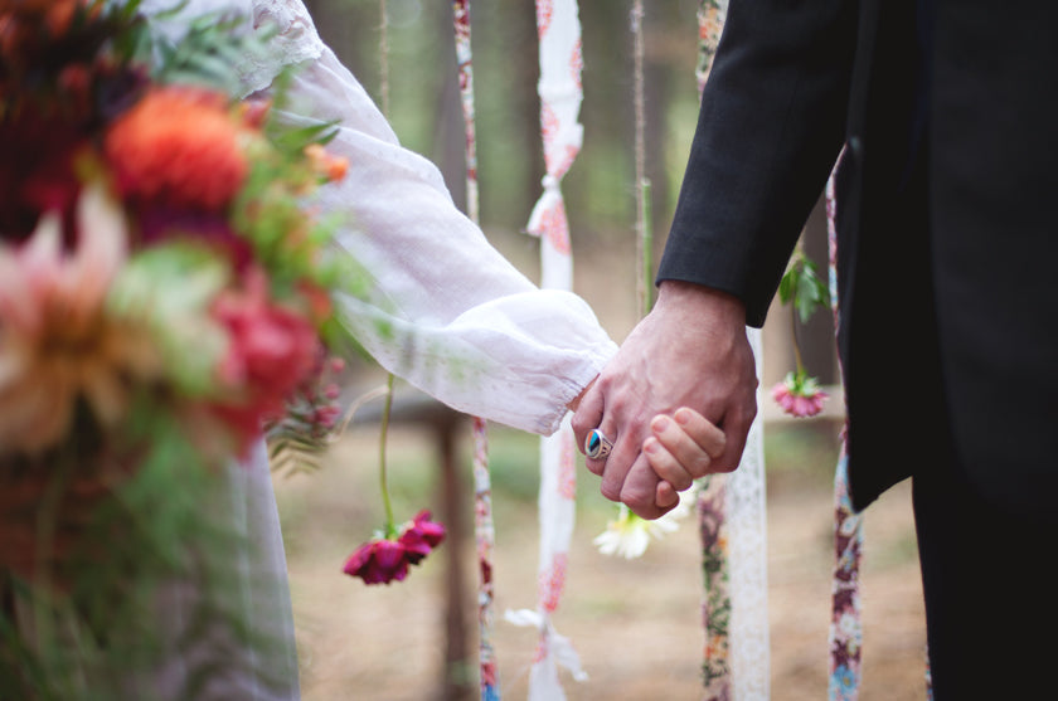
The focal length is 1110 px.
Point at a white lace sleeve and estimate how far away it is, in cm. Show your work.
Position in the image: (443, 278)
Endpoints: (296, 74), (557, 426)
Apparent span = sqrt((557 - 296)^2 + (426 - 74)^2) = 438 px
Real span ≈ 25.4 cm
Distance = focal length * real span / apparent span = 1110 * 25.4 / 438 = 64.4 cm
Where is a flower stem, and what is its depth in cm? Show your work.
Position in the image: (382, 457)
Endpoints: (387, 536), (389, 374)
Apparent span = sqrt((389 - 387)^2 + (536 - 374)^2) = 162 px
Real span ≈ 11.5 cm
Distance = focal length * real span / apparent span = 1110 * 11.5 / 162 = 78.8 cm
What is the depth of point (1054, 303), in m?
0.438
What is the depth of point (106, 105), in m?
0.379
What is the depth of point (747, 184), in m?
0.602
